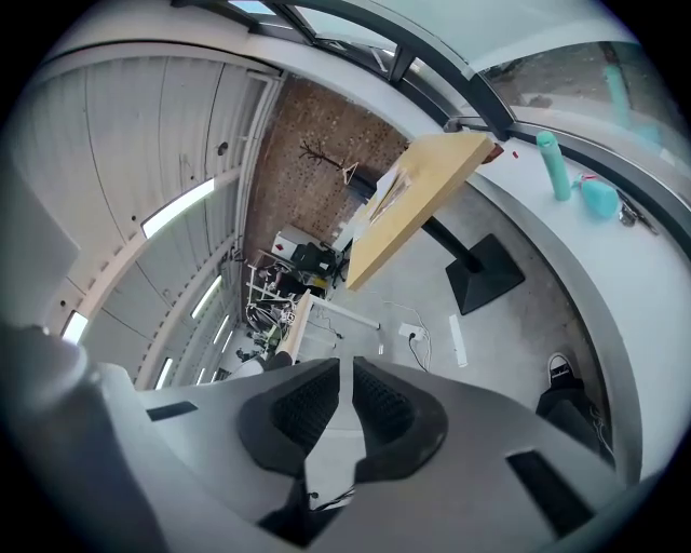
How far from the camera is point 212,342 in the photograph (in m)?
4.573

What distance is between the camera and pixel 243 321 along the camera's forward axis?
5.769m

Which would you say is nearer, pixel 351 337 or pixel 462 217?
pixel 462 217

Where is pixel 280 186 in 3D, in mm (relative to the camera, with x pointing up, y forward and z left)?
(1809, 2853, 1317)

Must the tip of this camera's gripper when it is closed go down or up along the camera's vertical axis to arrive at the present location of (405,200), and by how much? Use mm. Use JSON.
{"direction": "up", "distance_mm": 296}

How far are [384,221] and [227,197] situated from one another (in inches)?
146.86

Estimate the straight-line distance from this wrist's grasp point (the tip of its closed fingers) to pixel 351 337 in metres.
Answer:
1.877

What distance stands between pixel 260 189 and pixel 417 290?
11.347ft

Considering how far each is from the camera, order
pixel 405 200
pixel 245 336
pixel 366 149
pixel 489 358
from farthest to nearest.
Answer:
pixel 245 336
pixel 366 149
pixel 489 358
pixel 405 200

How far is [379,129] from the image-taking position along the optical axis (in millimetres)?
1943

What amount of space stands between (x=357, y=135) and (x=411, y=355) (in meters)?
2.953

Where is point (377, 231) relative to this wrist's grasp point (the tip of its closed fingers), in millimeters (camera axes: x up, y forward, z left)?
(219, 462, -116)

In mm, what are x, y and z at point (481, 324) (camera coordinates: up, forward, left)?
(-248, 706, -710)

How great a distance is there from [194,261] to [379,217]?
3.818 meters

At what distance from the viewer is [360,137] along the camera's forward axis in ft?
6.834

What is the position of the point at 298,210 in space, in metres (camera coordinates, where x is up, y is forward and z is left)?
(1.422, 3.210, 1.014)

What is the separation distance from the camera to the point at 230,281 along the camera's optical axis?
14.861ft

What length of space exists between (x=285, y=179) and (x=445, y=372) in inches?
140.14

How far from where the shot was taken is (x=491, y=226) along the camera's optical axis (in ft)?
2.737

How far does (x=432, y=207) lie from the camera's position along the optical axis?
35.1cm

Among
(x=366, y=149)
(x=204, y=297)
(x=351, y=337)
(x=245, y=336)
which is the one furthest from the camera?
(x=245, y=336)

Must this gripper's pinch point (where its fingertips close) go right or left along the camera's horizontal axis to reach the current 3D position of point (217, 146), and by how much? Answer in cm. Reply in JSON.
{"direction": "left", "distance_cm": 192.3}

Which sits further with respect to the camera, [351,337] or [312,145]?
[312,145]

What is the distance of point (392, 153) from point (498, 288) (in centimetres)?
255.2

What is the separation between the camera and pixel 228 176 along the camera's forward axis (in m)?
2.240

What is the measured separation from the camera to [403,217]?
43.3 cm

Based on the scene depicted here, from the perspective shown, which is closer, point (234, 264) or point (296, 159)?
point (296, 159)
